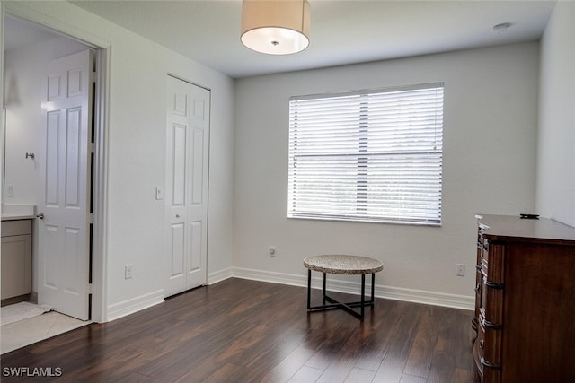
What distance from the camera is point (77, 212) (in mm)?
3145

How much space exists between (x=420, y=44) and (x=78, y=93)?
3099 mm

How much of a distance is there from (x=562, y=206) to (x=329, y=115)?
2.49 metres

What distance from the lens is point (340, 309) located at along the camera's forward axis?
3.52 meters

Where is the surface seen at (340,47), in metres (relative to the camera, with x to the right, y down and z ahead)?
(0.51, -1.39, 3.57)

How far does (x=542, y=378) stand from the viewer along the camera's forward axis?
1649 mm

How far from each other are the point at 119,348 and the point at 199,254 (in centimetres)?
172

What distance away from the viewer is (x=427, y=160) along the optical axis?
12.4 ft

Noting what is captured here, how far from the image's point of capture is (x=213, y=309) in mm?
3482

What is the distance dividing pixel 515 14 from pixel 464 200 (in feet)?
5.40

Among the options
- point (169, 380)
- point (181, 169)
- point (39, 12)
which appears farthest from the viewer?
point (181, 169)

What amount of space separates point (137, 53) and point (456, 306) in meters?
3.87

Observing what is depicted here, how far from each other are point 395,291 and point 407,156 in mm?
1433

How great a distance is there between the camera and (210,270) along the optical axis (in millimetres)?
4414

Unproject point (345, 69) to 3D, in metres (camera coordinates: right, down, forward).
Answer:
(0.65, -1.37, 4.13)

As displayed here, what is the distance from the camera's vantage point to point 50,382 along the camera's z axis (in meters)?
2.12

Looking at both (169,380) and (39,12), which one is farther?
(39,12)

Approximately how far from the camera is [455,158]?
3.65m

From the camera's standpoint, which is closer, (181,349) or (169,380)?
(169,380)

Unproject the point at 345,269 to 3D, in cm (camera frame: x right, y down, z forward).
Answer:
(52, 70, 329)

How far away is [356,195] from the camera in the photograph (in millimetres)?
4117

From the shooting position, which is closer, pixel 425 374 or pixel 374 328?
pixel 425 374

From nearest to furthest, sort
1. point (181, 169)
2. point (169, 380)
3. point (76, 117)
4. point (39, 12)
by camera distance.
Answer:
point (169, 380) → point (39, 12) → point (76, 117) → point (181, 169)
